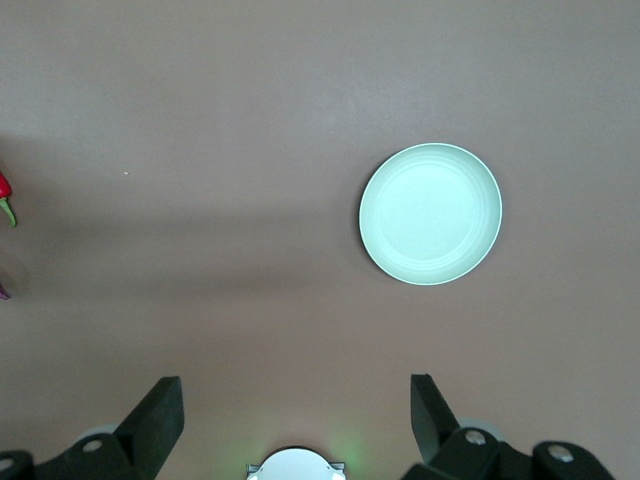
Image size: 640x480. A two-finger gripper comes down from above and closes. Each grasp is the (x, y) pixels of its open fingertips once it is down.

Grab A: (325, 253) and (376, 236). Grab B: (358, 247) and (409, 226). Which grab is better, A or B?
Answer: B

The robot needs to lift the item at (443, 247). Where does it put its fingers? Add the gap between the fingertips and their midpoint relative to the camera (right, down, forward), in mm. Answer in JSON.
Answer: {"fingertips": [[389, 279], [417, 232]], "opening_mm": 90, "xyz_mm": [132, 24, 634]}

